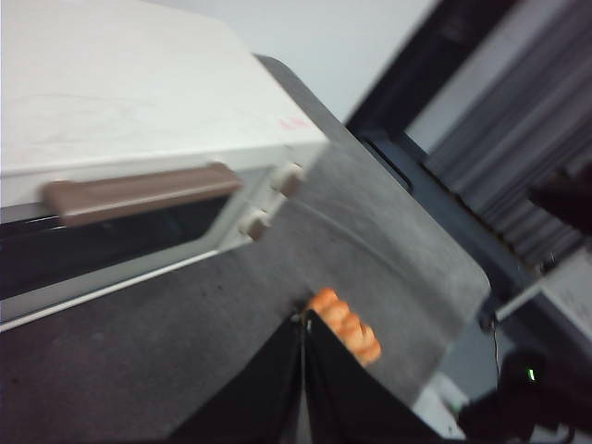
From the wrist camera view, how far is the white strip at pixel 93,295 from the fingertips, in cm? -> 31.5 cm
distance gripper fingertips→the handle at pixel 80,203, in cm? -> 16.8 cm
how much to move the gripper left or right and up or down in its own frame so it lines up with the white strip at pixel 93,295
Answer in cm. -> 18.7 cm to the left, then 12.1 cm down
